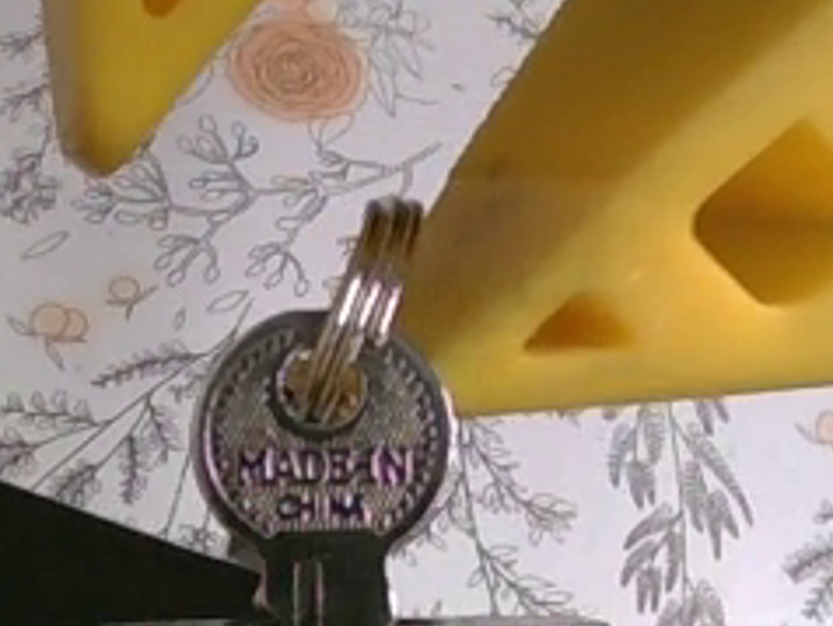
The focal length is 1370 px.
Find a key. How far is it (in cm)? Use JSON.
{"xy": [320, 498], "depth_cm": 8.5}
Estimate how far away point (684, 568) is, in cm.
32.6
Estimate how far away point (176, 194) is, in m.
0.36
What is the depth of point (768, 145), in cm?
8.3
